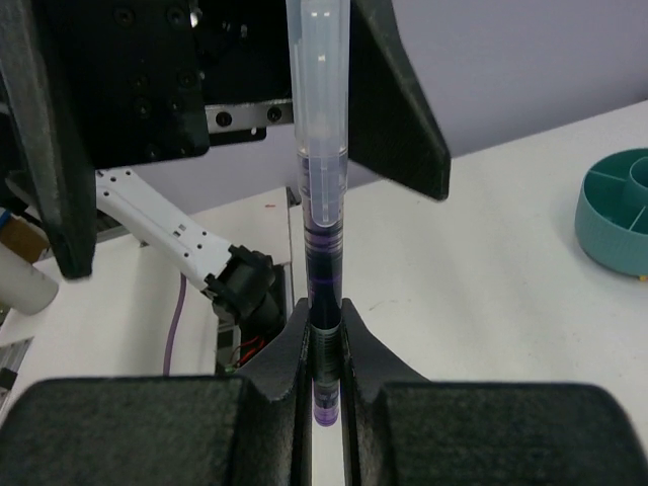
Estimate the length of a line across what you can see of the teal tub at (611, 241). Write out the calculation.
Actual size ≈ 14.6 cm
Edge pixels: (611, 155), (611, 269)
Apparent size = 269 − 155 = 114 px
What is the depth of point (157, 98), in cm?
12.5
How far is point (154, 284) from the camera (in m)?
0.724
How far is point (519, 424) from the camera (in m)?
0.032
